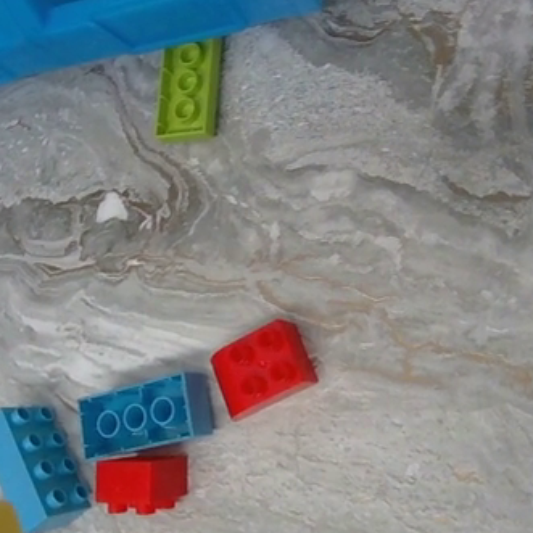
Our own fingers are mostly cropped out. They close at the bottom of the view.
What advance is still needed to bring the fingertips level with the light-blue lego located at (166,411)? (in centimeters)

18.4 centimeters.

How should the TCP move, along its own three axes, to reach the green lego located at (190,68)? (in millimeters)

73 millimeters to the left, 34 millimeters up, 292 millimeters forward.

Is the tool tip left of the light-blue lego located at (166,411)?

No.

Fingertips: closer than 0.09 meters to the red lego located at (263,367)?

No.

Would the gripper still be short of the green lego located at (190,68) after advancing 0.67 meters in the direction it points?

No.

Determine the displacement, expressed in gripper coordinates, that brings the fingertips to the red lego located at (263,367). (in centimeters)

2.8 centimeters to the left, 8.5 centimeters down, 17.7 centimeters forward.

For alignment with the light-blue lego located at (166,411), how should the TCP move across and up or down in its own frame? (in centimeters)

7.8 centimeters to the left, 11.5 centimeters down.

